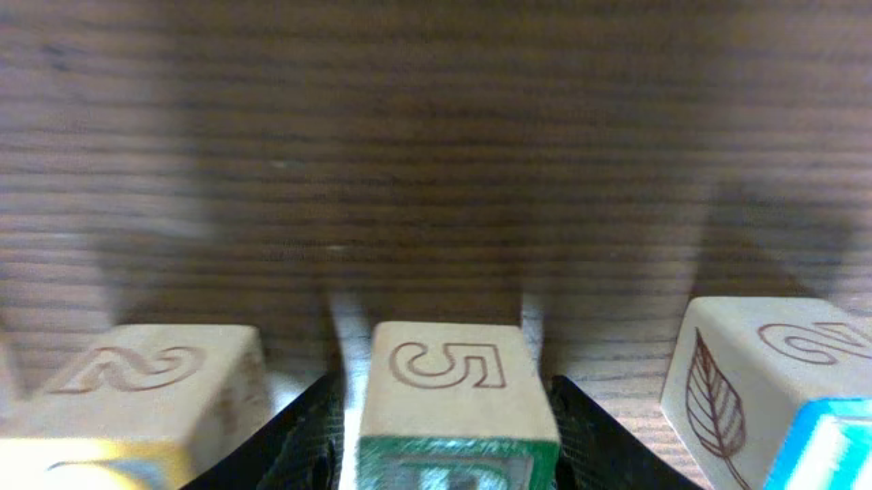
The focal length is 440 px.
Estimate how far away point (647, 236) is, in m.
0.084
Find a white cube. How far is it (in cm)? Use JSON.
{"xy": [153, 406], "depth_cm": 6.8}
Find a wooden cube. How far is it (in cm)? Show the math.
Position in the image: (458, 428)
Edges: (365, 406), (548, 406)
Span in the image = 548 - 365 = 183 px
Physical span ≈ 2.8 cm
Depth = focal length × physical span / span in the image = 440 × 2.8 / 183 = 6.7 cm
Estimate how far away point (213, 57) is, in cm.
7.0
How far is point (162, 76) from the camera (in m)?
0.071
